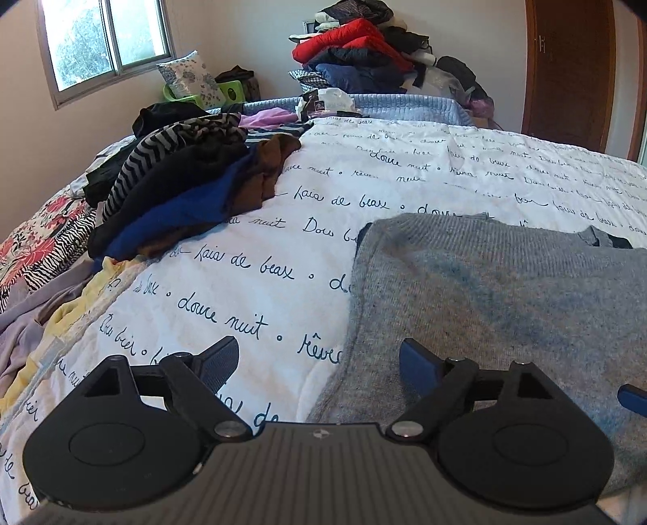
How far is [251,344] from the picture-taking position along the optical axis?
22.3 centimetres

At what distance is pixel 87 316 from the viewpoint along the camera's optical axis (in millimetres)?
274

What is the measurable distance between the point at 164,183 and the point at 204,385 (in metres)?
0.344

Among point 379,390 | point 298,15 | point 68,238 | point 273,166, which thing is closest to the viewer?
point 379,390

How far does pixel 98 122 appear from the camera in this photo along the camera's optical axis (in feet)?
4.369

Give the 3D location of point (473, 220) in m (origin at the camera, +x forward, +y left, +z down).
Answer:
(0.292, -0.166, -0.054)

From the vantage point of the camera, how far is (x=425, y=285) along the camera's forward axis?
208mm

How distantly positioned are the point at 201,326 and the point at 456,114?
938 mm

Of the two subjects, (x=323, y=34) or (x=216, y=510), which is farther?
(x=323, y=34)

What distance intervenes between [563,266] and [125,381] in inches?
13.58

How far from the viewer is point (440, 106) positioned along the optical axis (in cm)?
80.5

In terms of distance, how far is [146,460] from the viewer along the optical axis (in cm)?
4.5

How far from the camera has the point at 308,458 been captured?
52 millimetres

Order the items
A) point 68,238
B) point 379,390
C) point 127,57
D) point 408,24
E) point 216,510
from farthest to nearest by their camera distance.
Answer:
point 408,24, point 127,57, point 68,238, point 379,390, point 216,510

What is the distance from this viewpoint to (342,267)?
0.276m

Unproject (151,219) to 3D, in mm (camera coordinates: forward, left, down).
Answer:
(347, 219, -66)

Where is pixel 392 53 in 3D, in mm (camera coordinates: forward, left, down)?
(1387, -427, -1269)

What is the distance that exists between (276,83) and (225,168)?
243.0 cm

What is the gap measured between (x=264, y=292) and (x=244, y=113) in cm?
100.5

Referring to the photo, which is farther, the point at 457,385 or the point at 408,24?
the point at 408,24

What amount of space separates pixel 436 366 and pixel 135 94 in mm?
2293

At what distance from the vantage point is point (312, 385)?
0.194 meters

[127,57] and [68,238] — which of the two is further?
[127,57]
